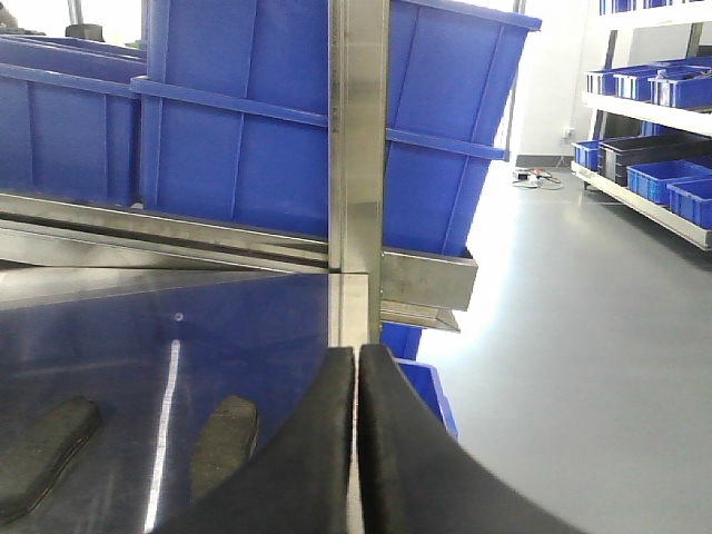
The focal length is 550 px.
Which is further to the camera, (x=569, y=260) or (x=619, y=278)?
(x=569, y=260)

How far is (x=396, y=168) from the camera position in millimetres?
716

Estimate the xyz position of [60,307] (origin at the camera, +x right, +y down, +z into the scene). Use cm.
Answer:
(-29.7, 5.7, 55.6)

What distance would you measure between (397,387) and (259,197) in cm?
65.0

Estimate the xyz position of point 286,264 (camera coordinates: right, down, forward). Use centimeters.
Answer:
(-8.8, 1.7, 68.8)

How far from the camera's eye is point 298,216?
73.7 centimetres

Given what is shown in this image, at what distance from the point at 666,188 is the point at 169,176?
3.14m

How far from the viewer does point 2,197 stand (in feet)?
2.23

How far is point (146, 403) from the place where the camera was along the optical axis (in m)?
0.41

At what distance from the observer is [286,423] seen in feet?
0.30

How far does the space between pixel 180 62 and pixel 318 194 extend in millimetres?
230

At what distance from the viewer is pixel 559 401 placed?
185.5 cm

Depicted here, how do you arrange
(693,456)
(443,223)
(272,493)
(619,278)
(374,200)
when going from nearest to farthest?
(272,493)
(374,200)
(443,223)
(693,456)
(619,278)

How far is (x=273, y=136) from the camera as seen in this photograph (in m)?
0.70

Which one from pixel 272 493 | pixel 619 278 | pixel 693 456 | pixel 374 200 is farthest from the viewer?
pixel 619 278

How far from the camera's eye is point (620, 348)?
2.19 m

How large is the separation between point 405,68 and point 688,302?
2482 millimetres

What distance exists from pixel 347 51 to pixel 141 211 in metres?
0.33

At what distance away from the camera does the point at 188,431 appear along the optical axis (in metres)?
0.38

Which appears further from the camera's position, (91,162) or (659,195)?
(659,195)

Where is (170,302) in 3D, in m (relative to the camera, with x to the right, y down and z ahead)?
(-0.193, 0.053, 0.573)

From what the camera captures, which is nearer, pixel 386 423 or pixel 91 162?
pixel 386 423

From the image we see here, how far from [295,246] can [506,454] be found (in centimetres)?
118.9
